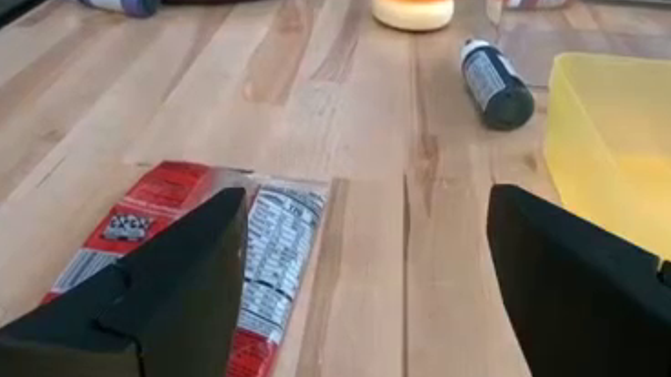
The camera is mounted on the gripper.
[request] Against the red snack packet as a reference, what is the depth of the small dark bottle relative to the camera? Answer farther or closer.
[reply] Farther
[request] Given the red snack packet, is the small dark bottle left or right of it in the image?
[reply] Right
[request] Tell me whether the red snack packet needs to go down or up in the image to reach the small dark bottle.
[reply] Up
